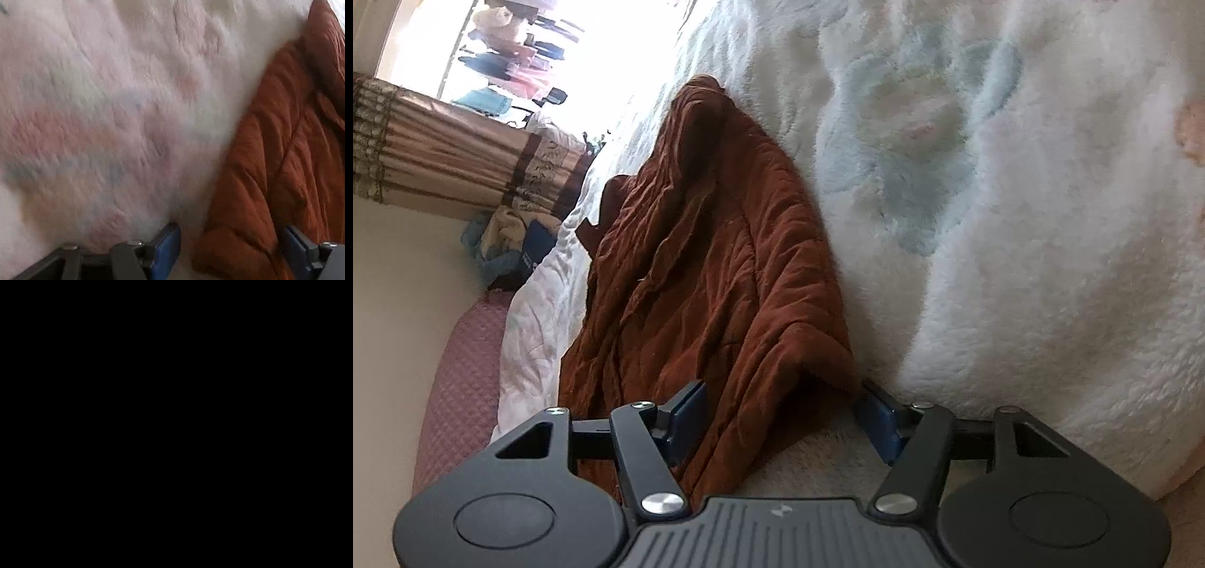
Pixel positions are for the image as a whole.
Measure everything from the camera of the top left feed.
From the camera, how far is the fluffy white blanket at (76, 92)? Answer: 149 mm.
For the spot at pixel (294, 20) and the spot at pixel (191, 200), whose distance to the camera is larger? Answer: The spot at pixel (294, 20).
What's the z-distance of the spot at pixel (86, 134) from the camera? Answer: 144 mm.
